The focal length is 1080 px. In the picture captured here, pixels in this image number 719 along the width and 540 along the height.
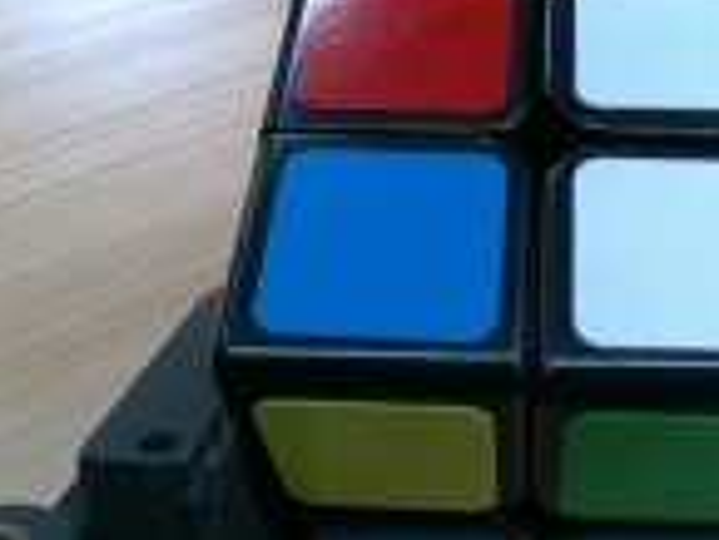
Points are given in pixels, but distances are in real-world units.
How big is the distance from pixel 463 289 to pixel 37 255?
0.106m

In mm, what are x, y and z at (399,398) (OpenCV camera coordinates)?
(3, 8, 70)

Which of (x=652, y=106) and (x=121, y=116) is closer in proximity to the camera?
(x=652, y=106)

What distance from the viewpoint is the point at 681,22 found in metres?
0.082

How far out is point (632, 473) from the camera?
0.072m

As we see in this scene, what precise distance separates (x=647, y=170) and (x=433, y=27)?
0.83 inches

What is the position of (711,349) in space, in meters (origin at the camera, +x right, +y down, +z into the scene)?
(0.022, 0.005, 0.065)

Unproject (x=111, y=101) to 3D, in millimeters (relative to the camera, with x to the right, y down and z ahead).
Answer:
(-38, -26, 179)

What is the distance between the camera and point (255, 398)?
0.073m

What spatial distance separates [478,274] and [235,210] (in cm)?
9.8

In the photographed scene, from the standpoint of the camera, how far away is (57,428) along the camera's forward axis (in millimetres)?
146

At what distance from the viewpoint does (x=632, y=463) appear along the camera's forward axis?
71 mm

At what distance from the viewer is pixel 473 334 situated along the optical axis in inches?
2.69

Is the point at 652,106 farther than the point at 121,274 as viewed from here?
No

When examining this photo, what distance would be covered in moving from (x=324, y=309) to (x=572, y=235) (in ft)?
0.057

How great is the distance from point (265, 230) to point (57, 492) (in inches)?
3.06

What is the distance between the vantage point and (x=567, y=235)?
7.2cm

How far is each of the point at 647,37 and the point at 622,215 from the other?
0.057 feet

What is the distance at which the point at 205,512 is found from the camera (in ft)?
0.234

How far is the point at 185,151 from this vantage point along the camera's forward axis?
173 mm
